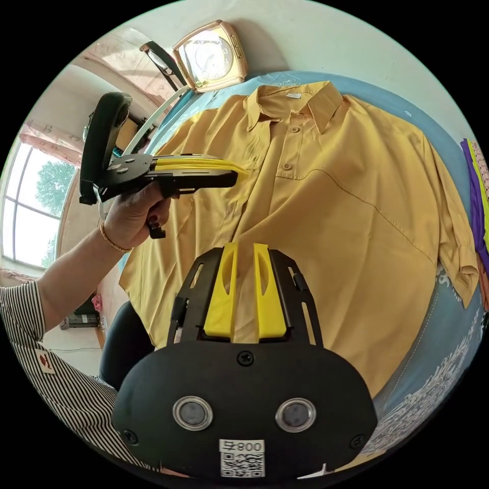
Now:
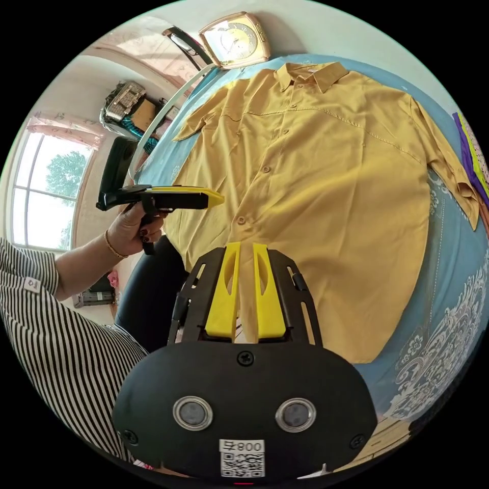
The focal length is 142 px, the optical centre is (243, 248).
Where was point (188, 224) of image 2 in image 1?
[147, 305]
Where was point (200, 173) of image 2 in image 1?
[153, 250]
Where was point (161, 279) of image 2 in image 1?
[132, 348]
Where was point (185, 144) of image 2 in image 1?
hidden
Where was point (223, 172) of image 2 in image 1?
[173, 257]
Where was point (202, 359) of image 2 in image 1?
on the gripper
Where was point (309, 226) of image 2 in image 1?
hidden
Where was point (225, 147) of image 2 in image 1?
[174, 222]
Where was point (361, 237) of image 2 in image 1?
hidden
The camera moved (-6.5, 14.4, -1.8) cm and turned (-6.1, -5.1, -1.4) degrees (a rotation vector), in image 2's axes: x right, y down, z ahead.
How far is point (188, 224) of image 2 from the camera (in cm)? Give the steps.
In image 1: (147, 305)
Lens distortion: too large to triangulate
Estimated depth ≈ 30.2 cm
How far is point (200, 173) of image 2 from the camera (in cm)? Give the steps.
In image 1: (153, 250)
Lens distortion: too large to triangulate
Estimated depth ≈ 29.7 cm
